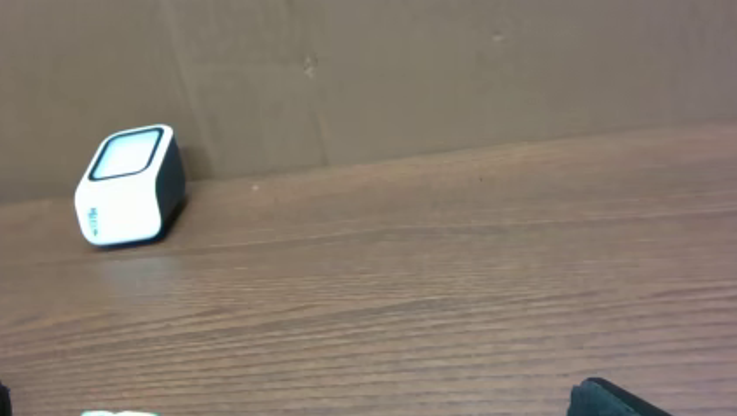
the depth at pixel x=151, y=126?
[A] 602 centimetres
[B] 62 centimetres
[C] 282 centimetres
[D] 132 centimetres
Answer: B
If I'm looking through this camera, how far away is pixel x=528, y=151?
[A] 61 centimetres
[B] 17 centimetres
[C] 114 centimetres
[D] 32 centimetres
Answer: A
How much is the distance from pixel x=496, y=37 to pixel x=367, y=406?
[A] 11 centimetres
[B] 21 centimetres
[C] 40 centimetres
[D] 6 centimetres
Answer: C
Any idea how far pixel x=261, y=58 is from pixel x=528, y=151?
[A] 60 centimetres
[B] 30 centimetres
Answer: B
